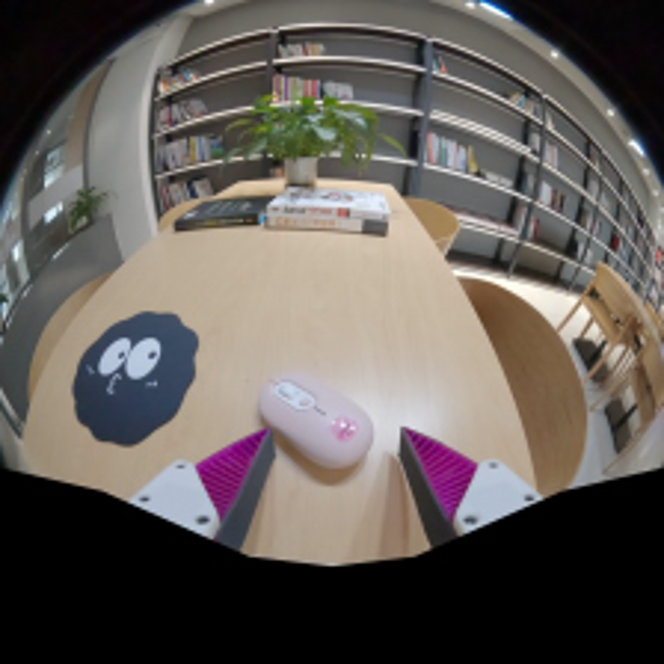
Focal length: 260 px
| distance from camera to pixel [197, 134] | 1.54 m |
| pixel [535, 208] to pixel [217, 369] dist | 2.88 m |
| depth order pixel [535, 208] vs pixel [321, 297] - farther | Pixel [535, 208] |
